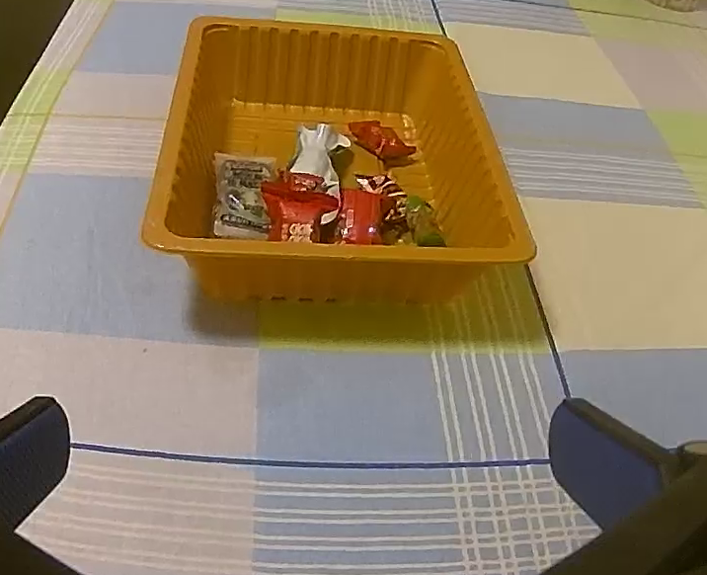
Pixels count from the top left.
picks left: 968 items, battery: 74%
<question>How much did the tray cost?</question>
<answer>I can't tell what the tray cost from a photo.</answer>
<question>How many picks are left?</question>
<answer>There are 968 items left to pick.</answer>
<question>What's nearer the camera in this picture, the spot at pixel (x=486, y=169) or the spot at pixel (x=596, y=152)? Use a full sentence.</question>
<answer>Checking the spot at pixel (x=486, y=169) against the spot at pixel (x=596, y=152), the one with less depth is the spot at pixel (x=486, y=169).</answer>
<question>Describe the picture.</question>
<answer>An orange plastic tray holding a few small wrapped items sits on a pastel checked tablecloth, with dark gripper fingers at the lower corners.</answer>
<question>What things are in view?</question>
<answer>An orange plastic tray, several small wrapped items, a checked tablecloth and two dark gripper fingers are in view.</answer>
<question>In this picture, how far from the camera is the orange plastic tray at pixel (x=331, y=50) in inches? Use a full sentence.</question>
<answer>From the viewpoint of this photo, the orange plastic tray at pixel (x=331, y=50) is 22.3 inches away.</answer>
